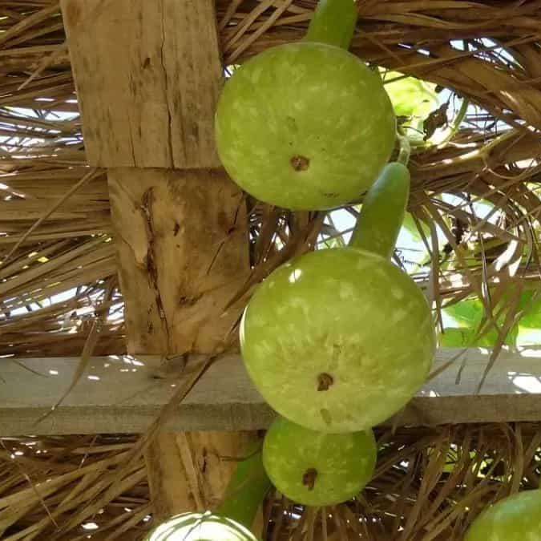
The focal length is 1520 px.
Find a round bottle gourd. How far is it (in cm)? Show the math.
Pixel: (342, 325)
Opposite edges: (302, 425), (404, 167)
Apparent span = sqrt((404 - 302)^2 + (425 - 167)^2) = 277 px
Actual span ≈ 26.0 cm
Distance from the camera = focal length * actual span / apparent span = 1520 * 26.0 / 277 = 142.7 cm
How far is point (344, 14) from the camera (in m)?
1.561
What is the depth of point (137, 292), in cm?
178.4
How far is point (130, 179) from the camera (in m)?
1.721
